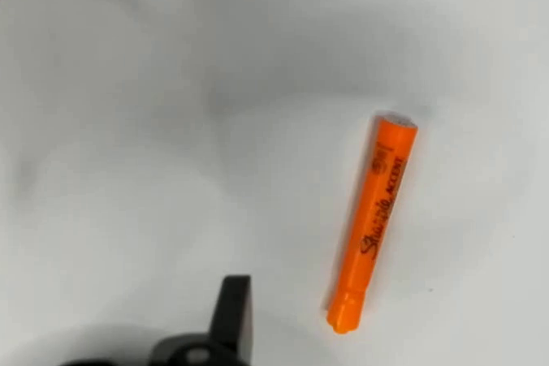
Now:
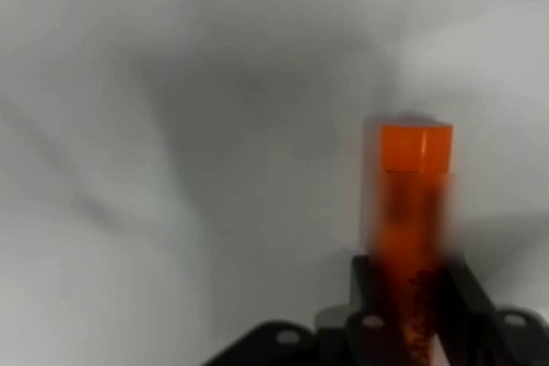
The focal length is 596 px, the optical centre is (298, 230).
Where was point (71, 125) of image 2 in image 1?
[189, 109]
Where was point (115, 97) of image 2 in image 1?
[217, 97]
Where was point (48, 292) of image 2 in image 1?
[161, 201]
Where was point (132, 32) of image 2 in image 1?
[232, 63]
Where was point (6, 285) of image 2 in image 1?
[137, 194]
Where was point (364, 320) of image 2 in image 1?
on the gripper
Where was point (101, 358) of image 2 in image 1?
[186, 241]
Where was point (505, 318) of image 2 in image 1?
on the gripper
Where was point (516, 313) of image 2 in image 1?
on the gripper
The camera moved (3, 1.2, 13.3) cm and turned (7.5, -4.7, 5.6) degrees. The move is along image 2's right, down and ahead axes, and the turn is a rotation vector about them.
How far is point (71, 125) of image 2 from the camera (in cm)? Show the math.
In image 1: (189, 109)
Lens distortion: small
With the camera's turn undone = (189, 109) rotated by (-7.5, 4.7, -5.6) degrees = (233, 198)
Parallax in x = 233 - 71 = 162 px
Pixels from centre = 233 - 298 = -65 px
Depth = (focal length * move right - pixels from centre * move ahead) / parallax = (596 * 3 - (-65) * 13.3) / 162 = (1788 - (-864.5)) / 162 = 2652.5 / 162 = 16.4 cm
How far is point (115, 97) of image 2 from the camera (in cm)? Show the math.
In image 1: (217, 97)
Lens distortion: small
With the camera's turn undone = (217, 97) rotated by (-7.5, 4.7, -5.6) degrees = (259, 184)
Parallax in x = 259 - 115 = 144 px
Pixels from centre = 259 - 298 = -39 px
Depth = (focal length * move right - pixels from centre * move ahead) / parallax = (596 * 3 - (-39) * 13.3) / 144 = (1788 - (-518.7)) / 144 = 2306.7 / 144 = 16.0 cm
